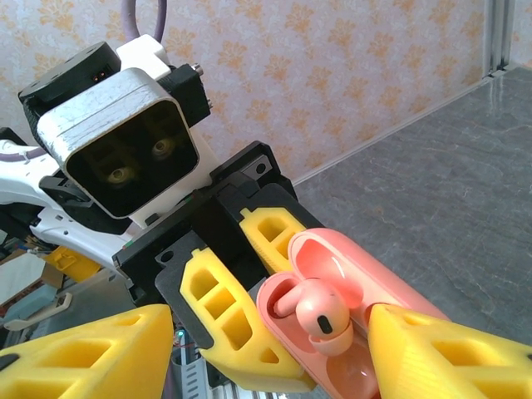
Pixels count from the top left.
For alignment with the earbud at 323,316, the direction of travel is right.
